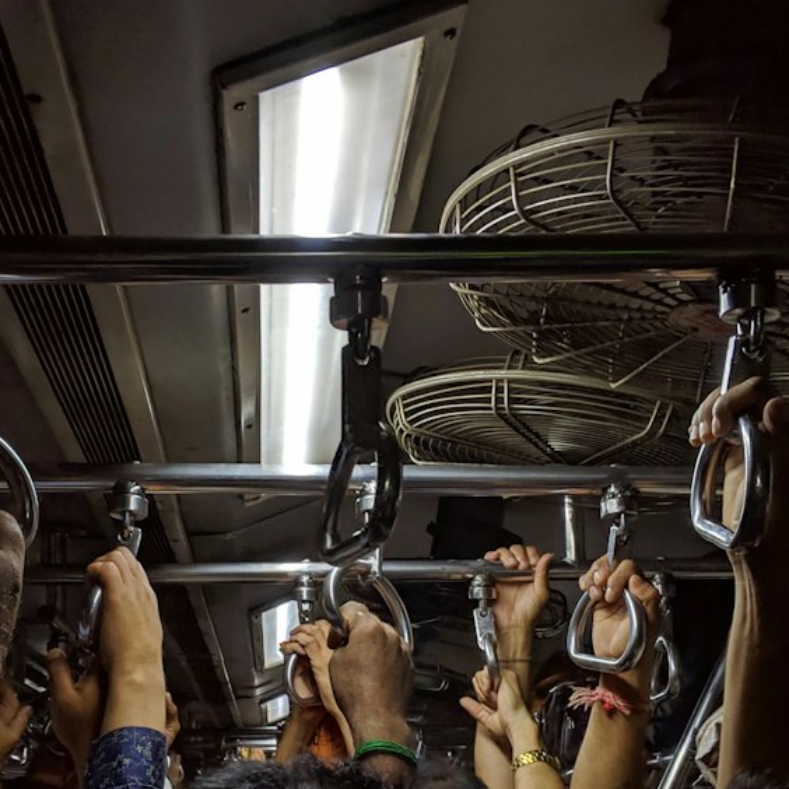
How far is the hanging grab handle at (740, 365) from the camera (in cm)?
107.7
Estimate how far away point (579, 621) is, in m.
1.654
